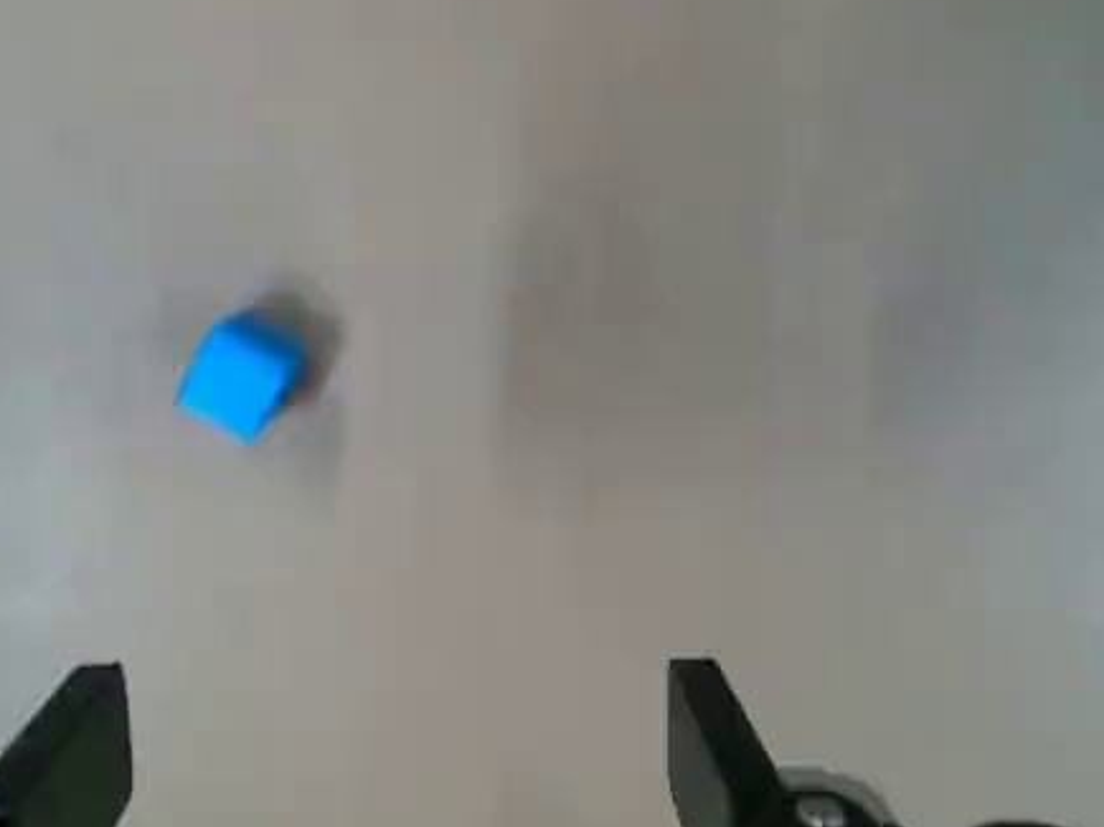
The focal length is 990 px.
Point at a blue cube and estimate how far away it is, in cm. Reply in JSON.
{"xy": [244, 374], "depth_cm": 21.7}
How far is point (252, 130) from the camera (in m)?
0.225
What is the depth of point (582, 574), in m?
0.240
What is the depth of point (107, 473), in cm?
24.1
